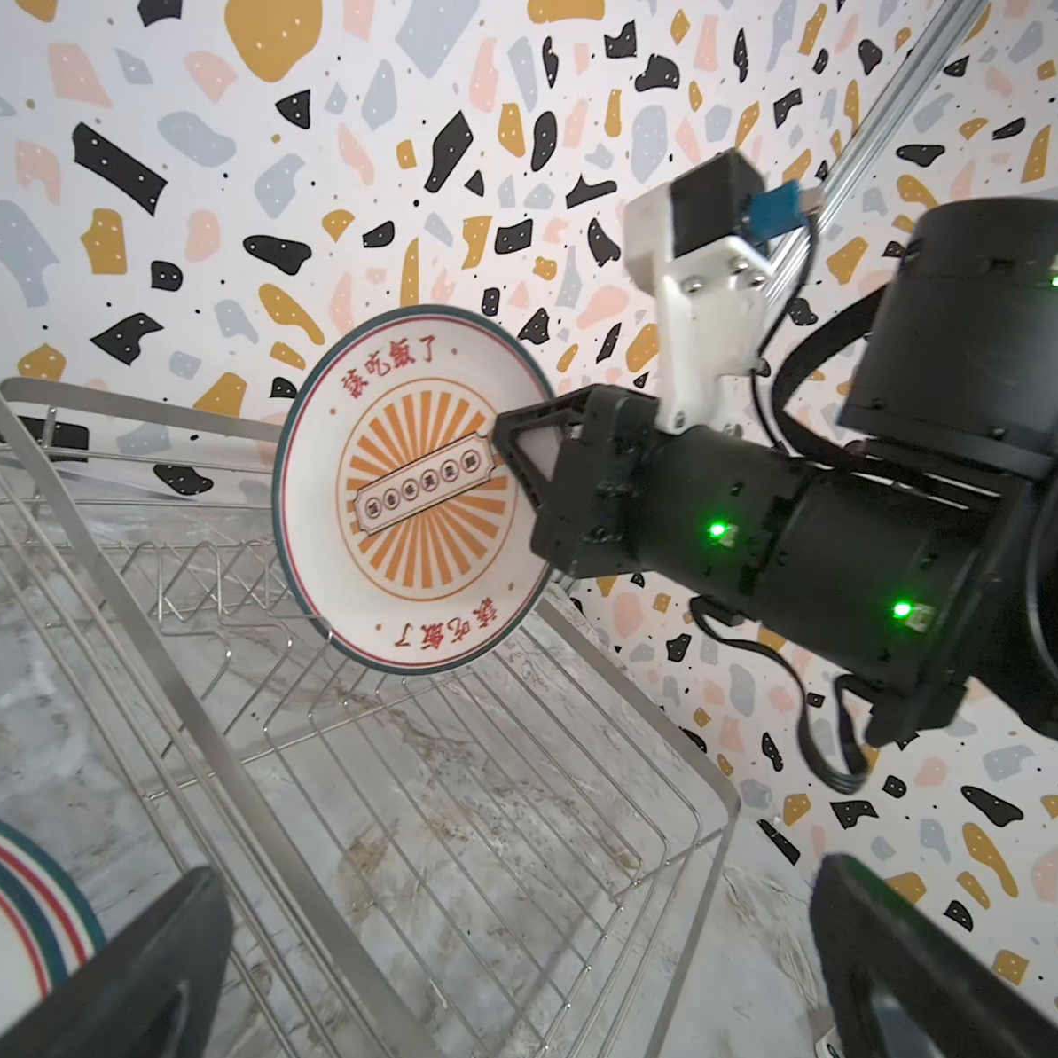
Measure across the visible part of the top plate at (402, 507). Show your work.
Actual size ≈ 17.9 cm
Opposite edges: (407, 672), (416, 307)
Apparent size = √((416 - 407)² + (672 - 307)²) = 365 px
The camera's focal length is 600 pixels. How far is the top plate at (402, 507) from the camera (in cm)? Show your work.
Distance = focal length × actual size / apparent size = 600 × 17.9 / 365 = 29.4 cm
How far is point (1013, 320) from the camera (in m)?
0.147
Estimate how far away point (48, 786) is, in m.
0.273
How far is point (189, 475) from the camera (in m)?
0.536
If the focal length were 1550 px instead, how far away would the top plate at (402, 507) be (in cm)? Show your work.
Distance = focal length × actual size / apparent size = 1550 × 17.9 / 365 = 76.0 cm
